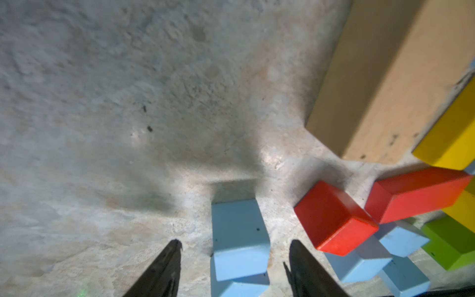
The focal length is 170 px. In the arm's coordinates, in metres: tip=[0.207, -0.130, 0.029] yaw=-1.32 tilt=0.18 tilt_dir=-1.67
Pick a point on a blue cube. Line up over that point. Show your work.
Blue cube: pixel (240, 239)
Going straight down, the gripper lands at: (234, 245)
Offset right in the image ≈ 0.003 m
Offset up in the image ≈ 0.008 m
Image right, in the arm's axes = (cos(yaw), sin(yaw)) = (cos(-1.32), sin(-1.32)) = (0.248, -0.969)
Image up, in the arm's axes = (-sin(yaw), cos(yaw)) = (0.969, 0.248)
Move = offset right × image right + offset up × image up = 0.003 × (0.248, -0.969) + 0.008 × (0.969, 0.248) = (0.008, -0.001) m
Goal = tip + move = (0.207, -0.130) + (0.008, -0.001) = (0.215, -0.131) m
Length of the move = √(0.008² + (-0.001)²) = 0.008 m
Lined up to begin with (within 0.02 m)? 0.008 < 0.02, so yes
